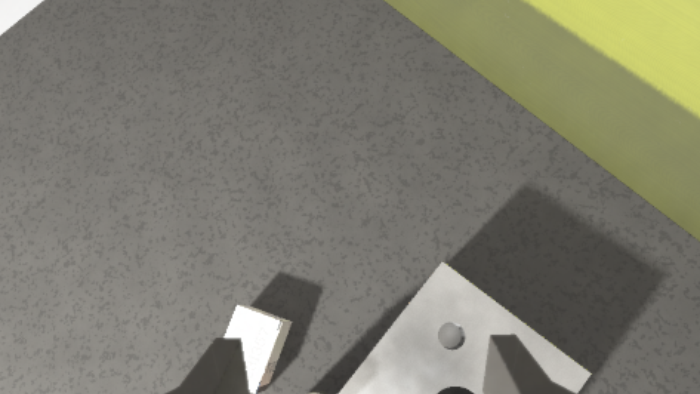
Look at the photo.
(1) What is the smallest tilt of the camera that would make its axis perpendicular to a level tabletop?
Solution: 22 degrees
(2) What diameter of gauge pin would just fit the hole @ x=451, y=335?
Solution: 2.5 cm
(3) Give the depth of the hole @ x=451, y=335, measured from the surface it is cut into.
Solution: 3.7 cm
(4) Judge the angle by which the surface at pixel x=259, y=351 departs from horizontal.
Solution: 0 degrees
